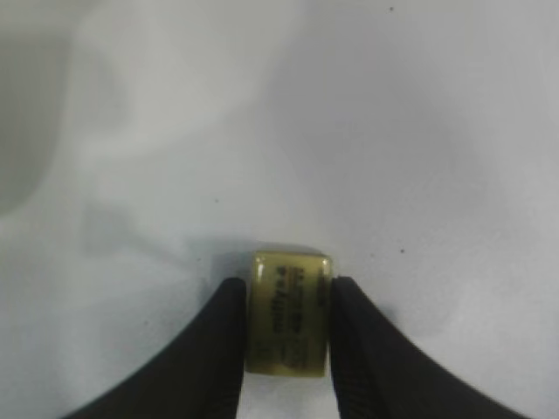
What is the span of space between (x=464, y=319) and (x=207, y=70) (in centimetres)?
10.5

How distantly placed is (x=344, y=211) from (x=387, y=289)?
1.02 inches

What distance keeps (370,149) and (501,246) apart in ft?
0.16

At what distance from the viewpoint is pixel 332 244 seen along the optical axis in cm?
12.7

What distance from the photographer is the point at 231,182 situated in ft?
0.42

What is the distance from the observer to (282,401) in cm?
12.6

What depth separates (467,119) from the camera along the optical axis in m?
0.13

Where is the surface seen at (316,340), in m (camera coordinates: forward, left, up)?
(0.113, -0.010, -0.038)

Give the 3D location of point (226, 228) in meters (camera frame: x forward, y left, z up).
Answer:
(0.127, 0.016, -0.010)

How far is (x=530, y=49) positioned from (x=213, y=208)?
0.343 feet

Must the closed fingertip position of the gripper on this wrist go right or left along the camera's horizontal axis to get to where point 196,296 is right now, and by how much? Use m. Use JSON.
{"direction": "left", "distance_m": 0.027}

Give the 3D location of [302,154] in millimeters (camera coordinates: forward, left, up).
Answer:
(127, -7, 12)

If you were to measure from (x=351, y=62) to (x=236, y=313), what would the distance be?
7.9cm

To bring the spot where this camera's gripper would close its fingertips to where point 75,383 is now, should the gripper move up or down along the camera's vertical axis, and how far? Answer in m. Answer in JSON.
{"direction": "down", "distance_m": 0.023}

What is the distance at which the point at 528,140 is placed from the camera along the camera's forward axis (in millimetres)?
127

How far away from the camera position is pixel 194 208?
12.7 centimetres

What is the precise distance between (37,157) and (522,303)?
0.15 m

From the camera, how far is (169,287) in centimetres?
12.6

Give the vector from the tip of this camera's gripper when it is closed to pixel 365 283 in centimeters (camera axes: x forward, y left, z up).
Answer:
(0.6, -2.3, 0.6)

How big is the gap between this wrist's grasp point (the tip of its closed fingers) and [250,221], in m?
0.03

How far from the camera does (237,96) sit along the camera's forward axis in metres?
0.13

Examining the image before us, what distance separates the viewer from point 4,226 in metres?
0.13
